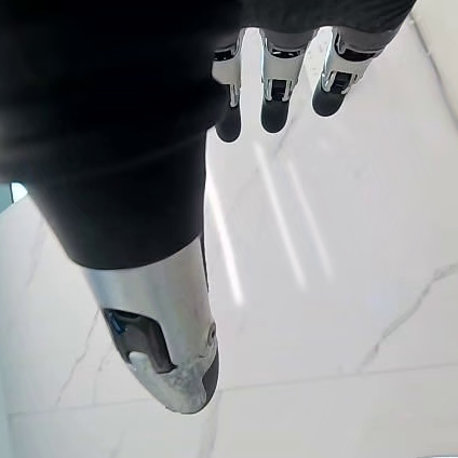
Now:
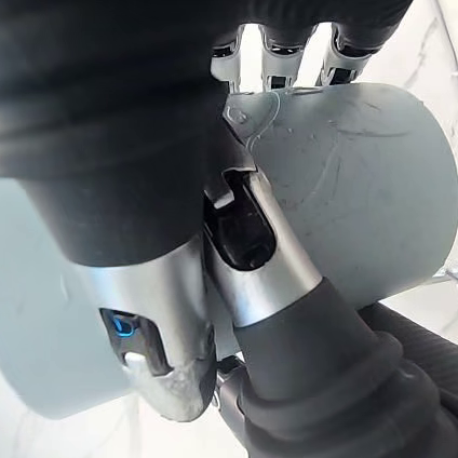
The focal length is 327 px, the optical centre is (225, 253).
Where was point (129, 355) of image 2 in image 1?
on the gripper
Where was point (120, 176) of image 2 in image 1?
on the gripper
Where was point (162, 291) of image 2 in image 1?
moved
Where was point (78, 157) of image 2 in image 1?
on the gripper
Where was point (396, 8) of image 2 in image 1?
on the gripper
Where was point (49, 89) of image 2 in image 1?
on the gripper
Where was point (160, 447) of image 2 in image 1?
out of view
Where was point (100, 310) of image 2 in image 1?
on the gripper
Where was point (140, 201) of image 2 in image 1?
on the gripper
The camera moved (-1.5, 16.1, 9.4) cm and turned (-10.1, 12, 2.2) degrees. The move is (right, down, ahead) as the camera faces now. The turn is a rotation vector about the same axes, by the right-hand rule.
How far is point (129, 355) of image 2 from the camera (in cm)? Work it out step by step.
In image 1: it moves with the camera, so can't triangulate
Depth ≈ 7.3 cm
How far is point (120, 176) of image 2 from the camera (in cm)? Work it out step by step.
In image 1: it moves with the camera, so can't triangulate
Depth ≈ 5.4 cm
